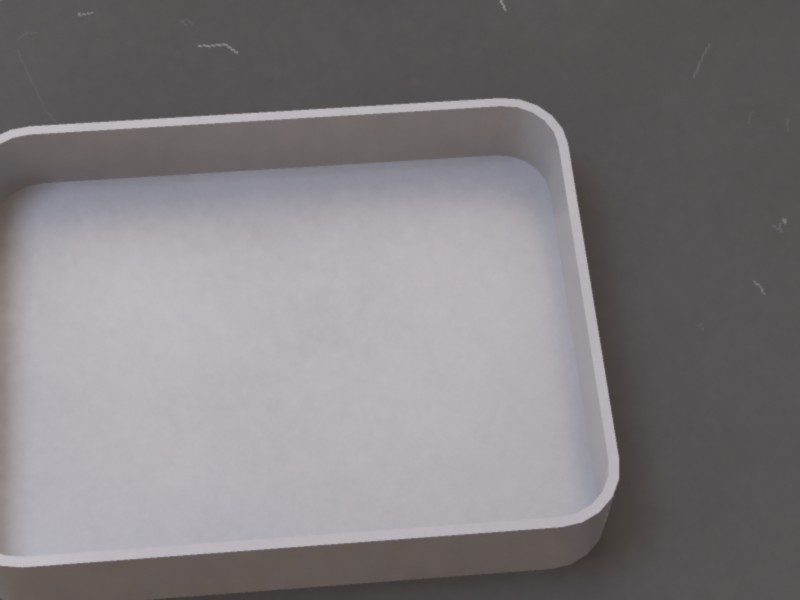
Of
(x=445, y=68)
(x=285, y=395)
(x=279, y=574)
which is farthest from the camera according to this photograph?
(x=445, y=68)

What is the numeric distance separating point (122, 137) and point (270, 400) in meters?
0.069

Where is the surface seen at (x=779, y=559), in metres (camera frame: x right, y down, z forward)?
(0.080, 0.055, 0.384)

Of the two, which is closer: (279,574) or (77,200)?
(279,574)

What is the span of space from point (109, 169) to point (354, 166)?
0.057m

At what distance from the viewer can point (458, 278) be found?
413 millimetres

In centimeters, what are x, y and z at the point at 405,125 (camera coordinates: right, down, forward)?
(0.1, -4.0, 41.6)

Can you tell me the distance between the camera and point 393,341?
40.4 centimetres

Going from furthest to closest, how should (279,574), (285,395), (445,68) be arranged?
1. (445,68)
2. (285,395)
3. (279,574)

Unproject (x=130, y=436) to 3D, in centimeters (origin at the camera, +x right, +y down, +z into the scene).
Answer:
(-5.8, 2.9, 39.1)

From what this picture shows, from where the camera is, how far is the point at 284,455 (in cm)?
39.0

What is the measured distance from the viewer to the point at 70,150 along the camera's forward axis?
412 millimetres

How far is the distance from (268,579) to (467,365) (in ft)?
0.219

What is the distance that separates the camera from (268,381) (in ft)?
1.308

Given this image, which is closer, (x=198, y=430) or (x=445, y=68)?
(x=198, y=430)

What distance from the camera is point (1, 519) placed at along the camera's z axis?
381mm

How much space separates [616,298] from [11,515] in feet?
0.469

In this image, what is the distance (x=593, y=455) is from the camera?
0.387 meters

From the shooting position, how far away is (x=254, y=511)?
0.383m

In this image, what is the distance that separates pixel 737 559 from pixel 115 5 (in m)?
0.204

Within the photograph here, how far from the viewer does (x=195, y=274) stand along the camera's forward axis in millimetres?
412

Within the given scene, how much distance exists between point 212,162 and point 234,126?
15 millimetres
